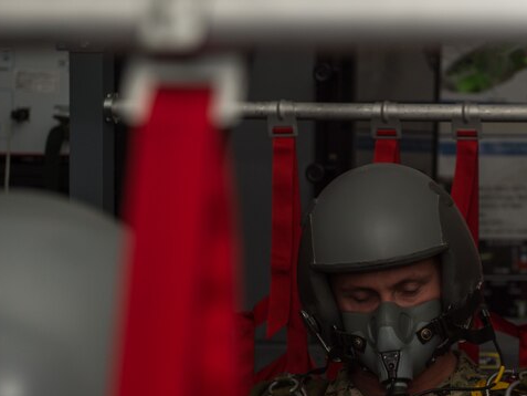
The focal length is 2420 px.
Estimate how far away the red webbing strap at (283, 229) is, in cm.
338.9
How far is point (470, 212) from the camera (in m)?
3.459
